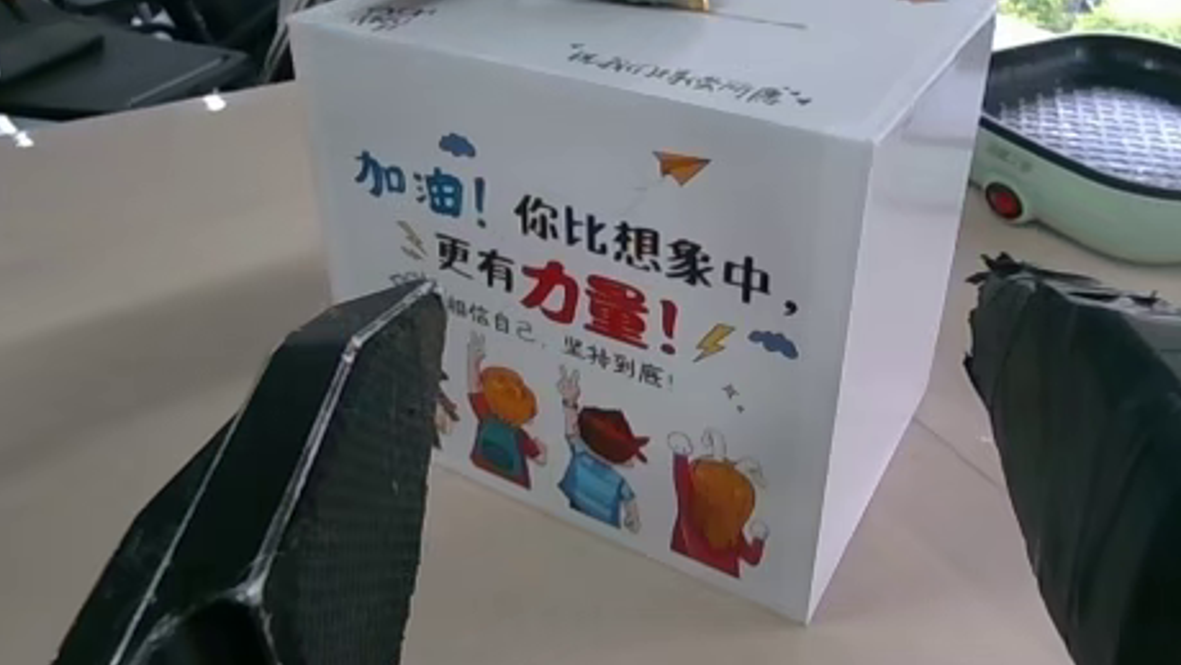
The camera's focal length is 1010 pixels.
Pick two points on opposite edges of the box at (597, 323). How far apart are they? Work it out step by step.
Actual size ≈ 15.5 cm
Edges: (567, 520), (645, 10)
Size in the image = √((645 − 567)² + (520 − 10)²) = 516 px
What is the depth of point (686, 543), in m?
0.290
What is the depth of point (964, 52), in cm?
26.8
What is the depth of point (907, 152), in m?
0.240
